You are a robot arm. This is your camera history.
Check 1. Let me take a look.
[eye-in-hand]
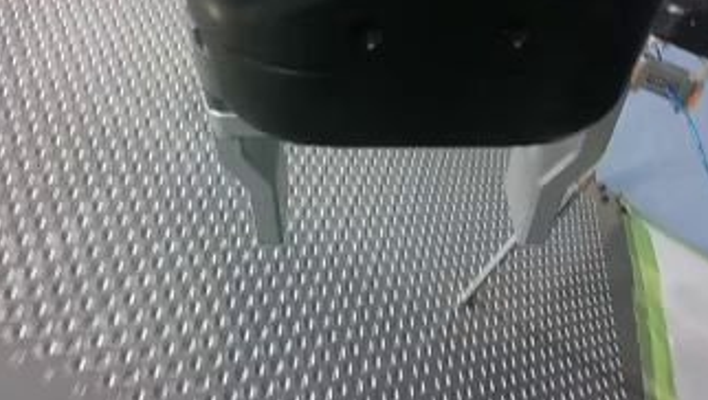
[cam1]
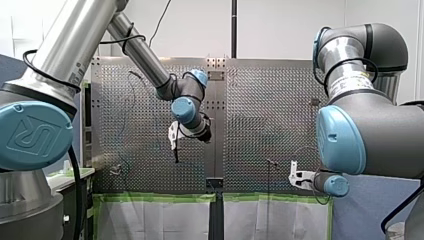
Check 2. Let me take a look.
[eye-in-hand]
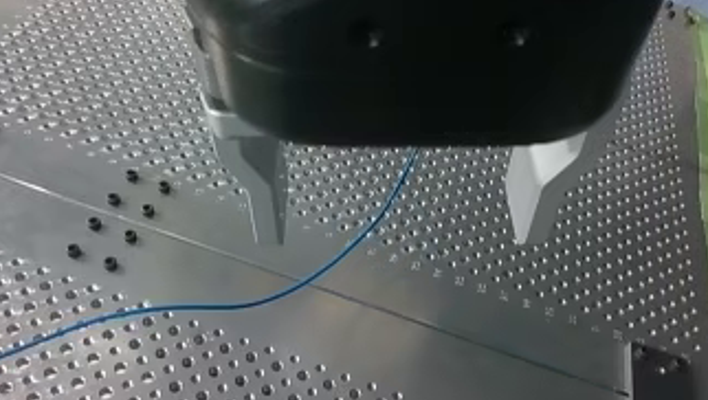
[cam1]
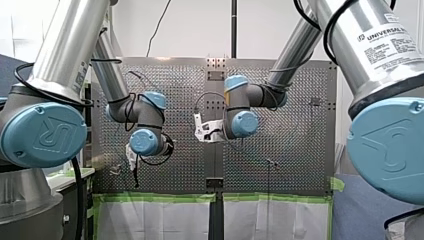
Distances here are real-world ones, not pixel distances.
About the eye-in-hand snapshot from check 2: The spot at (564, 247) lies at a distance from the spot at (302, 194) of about 24.9 cm.
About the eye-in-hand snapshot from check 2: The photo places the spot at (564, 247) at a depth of 62.7 cm.
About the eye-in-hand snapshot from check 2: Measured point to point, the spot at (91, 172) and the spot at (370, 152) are 25.8 cm apart.
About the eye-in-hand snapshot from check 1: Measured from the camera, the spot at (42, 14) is 63.5 cm away.
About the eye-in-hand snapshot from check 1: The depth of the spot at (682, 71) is 55.7 cm.
